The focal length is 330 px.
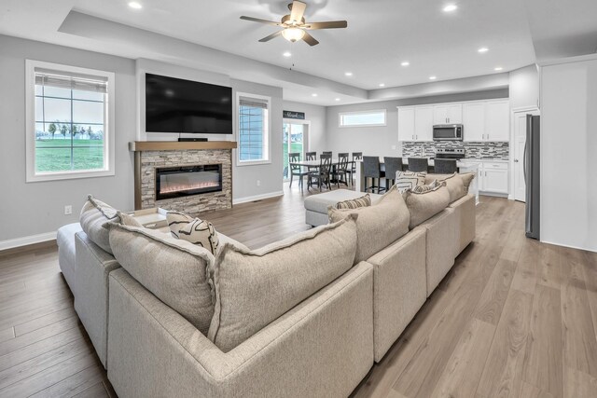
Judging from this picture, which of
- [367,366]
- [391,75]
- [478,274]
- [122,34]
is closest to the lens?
[367,366]

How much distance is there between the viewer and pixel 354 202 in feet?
7.01

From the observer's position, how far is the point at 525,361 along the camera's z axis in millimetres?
1899

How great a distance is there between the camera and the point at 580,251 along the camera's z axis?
150 inches

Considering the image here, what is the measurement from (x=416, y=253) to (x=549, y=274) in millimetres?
1869

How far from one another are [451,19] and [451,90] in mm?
4414

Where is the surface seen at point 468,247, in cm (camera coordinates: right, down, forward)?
(203, 58, 396)

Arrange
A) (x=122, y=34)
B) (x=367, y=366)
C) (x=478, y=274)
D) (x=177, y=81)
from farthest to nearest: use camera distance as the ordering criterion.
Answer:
(x=177, y=81)
(x=122, y=34)
(x=478, y=274)
(x=367, y=366)

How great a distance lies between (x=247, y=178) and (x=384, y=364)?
19.1 ft

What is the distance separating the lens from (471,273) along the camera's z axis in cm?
317

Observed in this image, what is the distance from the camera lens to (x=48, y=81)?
14.6 ft

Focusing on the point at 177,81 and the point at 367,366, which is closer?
the point at 367,366

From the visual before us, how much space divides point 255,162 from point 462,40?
450 centimetres

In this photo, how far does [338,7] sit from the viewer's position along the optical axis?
3.95 m

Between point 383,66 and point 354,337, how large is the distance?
21.0 ft

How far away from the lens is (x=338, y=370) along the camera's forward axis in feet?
4.71

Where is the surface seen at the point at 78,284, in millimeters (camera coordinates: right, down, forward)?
(-1479, 578, 2232)

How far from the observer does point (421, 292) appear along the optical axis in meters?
2.35

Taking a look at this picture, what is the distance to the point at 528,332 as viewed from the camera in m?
2.19

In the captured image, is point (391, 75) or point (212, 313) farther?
point (391, 75)

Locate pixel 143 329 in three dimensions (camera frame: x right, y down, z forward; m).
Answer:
(-0.59, 0.50, 1.27)

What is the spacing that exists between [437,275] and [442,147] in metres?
7.07

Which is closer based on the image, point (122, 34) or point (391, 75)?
point (122, 34)
